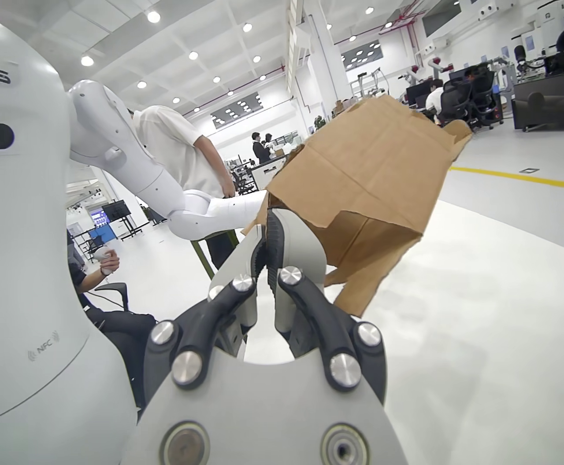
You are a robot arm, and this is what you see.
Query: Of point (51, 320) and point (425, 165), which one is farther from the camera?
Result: point (51, 320)
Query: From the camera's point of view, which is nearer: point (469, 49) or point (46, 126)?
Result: point (46, 126)
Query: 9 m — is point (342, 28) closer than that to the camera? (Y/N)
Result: Y
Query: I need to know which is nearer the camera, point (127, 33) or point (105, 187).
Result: point (127, 33)
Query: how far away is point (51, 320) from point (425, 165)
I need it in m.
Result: 0.41
